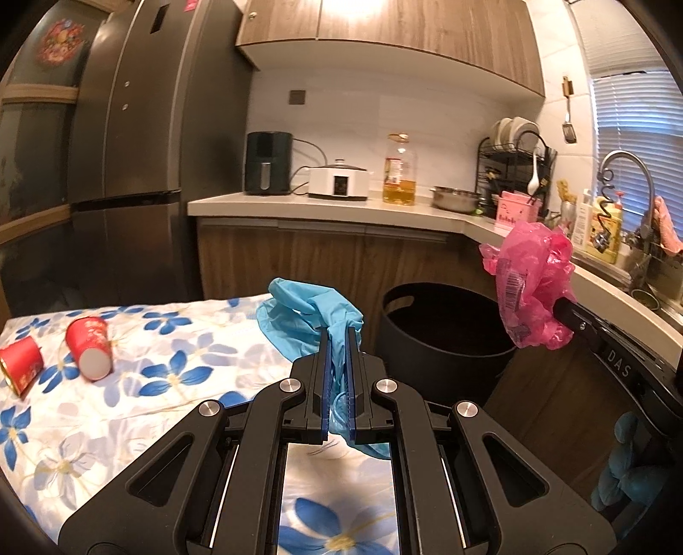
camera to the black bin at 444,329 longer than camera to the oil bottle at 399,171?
no
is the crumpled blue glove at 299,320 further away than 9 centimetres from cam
yes
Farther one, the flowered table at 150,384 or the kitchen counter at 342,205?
the kitchen counter
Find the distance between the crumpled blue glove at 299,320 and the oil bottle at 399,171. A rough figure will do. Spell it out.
one hundred nine centimetres
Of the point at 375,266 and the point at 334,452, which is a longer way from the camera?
the point at 375,266
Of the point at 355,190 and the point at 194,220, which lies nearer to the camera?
the point at 194,220
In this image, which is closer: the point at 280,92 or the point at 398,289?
the point at 398,289
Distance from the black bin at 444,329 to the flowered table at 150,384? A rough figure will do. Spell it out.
forty-nine centimetres
